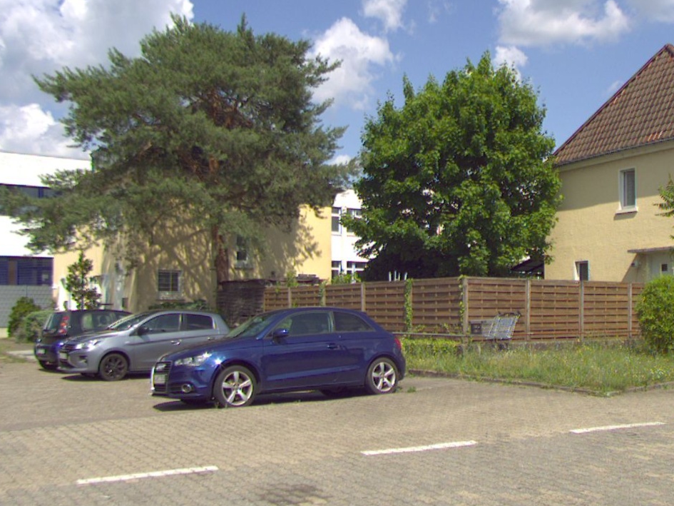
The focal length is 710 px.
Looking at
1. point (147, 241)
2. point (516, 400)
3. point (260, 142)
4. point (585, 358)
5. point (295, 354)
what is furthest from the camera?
point (147, 241)

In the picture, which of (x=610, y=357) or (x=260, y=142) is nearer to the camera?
(x=610, y=357)

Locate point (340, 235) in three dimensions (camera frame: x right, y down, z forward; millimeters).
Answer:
(328, -1300, 55371)

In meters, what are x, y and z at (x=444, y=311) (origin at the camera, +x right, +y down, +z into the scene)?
(2.40, 1.24, 15.51)

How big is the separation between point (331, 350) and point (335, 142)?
14.4 meters

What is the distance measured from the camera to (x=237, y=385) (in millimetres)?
9658

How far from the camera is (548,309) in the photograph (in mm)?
16113

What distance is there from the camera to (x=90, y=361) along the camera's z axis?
14.5 m

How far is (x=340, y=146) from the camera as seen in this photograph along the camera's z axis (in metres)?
23.7

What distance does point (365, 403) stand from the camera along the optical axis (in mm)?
9561

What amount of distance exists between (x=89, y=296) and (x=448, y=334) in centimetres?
1717

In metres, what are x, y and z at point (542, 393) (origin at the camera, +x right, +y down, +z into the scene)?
(2.97, 1.95, 9.95)

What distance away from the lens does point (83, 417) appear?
8691 millimetres

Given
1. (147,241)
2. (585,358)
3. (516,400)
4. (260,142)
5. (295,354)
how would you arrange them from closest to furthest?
(516,400) → (295,354) → (585,358) → (260,142) → (147,241)

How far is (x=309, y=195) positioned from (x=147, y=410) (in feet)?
46.3

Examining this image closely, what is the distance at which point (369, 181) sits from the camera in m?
27.9

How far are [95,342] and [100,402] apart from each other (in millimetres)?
3971

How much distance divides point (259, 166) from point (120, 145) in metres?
3.95

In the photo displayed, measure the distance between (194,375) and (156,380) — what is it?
0.83m

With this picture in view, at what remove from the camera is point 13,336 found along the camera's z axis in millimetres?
34177

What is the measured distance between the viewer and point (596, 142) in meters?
24.9

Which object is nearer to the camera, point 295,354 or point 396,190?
point 295,354

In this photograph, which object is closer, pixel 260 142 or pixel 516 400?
pixel 516 400
